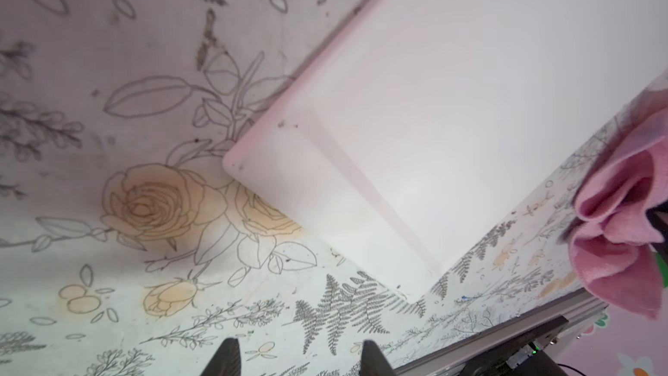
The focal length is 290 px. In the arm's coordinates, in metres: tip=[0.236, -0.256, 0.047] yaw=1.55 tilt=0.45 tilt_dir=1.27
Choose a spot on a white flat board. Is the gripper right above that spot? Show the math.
White flat board: pixel (463, 97)
Spot straight below the gripper: (272, 268)
Gap right in the picture ≈ 0.082 m
Gap up in the picture ≈ 0.059 m
Picture right, in the arm's axes = (cos(yaw), sin(yaw)) = (cos(1.55), sin(1.55)) = (0.021, 1.000)
Picture up, in the arm's axes = (-sin(yaw), cos(yaw)) = (-1.000, 0.021)
Move = gap right * picture right + gap up * picture up = 0.082 * (0.021, 1.000) + 0.059 * (-1.000, 0.021) = (-0.057, 0.083) m
Target = tip + move = (0.236, -0.256) + (-0.057, 0.083) = (0.179, -0.173) m
Length of the move = sqrt((-0.057)^2 + 0.083^2) = 0.101 m
Lined up (within 0.02 m)? 0.101 >= 0.02, so no
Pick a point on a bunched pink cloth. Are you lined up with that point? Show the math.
Bunched pink cloth: pixel (629, 196)
Spot straight below the gripper: (272, 268)
Gap right in the picture ≈ 0.272 m
Gap up in the picture ≈ -0.031 m, after correcting for the viewing angle (in raw pixels, the point is above the landing spot)
Picture right, in the arm's axes = (cos(yaw), sin(yaw)) = (cos(1.55), sin(1.55)) = (0.021, 1.000)
Picture up, in the arm's axes = (-sin(yaw), cos(yaw)) = (-1.000, 0.021)
Move = gap right * picture right + gap up * picture up = 0.272 * (0.021, 1.000) + (-0.031) * (-1.000, 0.021) = (0.037, 0.271) m
Target = tip + move = (0.236, -0.256) + (0.037, 0.271) = (0.273, 0.015) m
Length of the move = sqrt(0.037^2 + 0.271^2) = 0.274 m
Lined up (within 0.02 m)? 0.274 >= 0.02, so no
